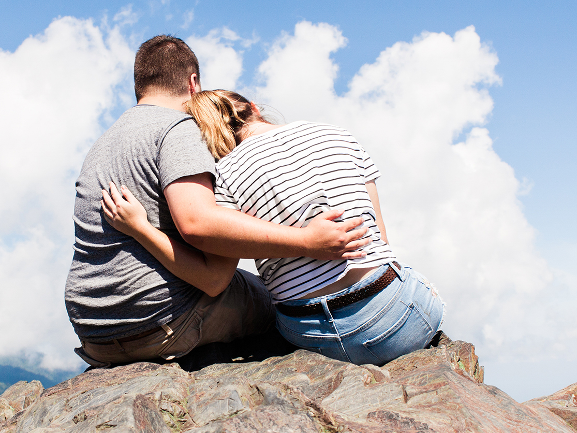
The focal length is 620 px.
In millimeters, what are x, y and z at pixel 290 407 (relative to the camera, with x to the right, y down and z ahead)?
(2, 874, 2856)

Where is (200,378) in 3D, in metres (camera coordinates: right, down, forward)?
(-0.56, 1.03, 3.88)

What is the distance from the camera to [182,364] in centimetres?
453

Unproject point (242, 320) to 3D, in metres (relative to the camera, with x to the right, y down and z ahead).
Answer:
(-0.35, 0.80, 4.73)

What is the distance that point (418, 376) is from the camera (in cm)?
394

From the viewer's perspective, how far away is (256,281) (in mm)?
4982

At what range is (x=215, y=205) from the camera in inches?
150

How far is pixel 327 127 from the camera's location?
4.32 meters

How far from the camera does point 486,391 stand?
4.20 meters

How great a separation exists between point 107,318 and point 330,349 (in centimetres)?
155

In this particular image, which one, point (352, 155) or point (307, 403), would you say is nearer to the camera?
point (307, 403)

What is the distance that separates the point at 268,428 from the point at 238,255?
1.38 meters

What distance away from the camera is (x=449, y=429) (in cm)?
322

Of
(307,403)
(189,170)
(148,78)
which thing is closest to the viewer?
(307,403)

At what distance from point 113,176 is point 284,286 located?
1374 millimetres

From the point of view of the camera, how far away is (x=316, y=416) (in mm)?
2872

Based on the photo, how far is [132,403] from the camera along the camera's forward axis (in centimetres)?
295

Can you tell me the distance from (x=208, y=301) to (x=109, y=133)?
1.37m

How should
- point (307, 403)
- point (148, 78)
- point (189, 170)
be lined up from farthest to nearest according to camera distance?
point (148, 78) → point (189, 170) → point (307, 403)

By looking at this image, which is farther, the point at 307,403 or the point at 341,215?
the point at 341,215

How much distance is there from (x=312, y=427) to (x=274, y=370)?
1.45m

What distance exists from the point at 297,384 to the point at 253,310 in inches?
38.3

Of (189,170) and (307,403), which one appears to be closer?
(307,403)
